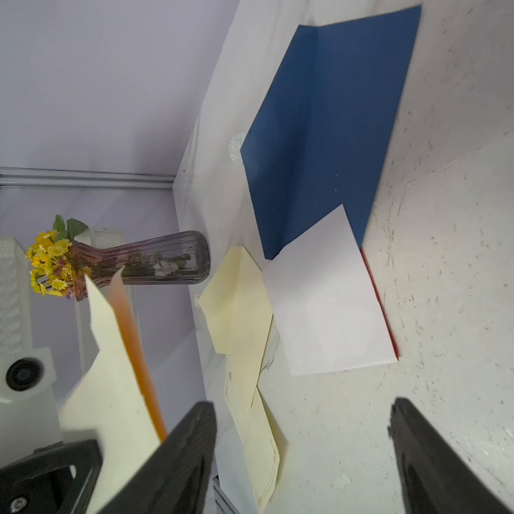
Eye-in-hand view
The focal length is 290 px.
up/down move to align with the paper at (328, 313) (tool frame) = Down 9 centimeters.
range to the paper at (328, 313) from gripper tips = 19 centimeters.
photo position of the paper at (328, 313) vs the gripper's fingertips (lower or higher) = Higher.
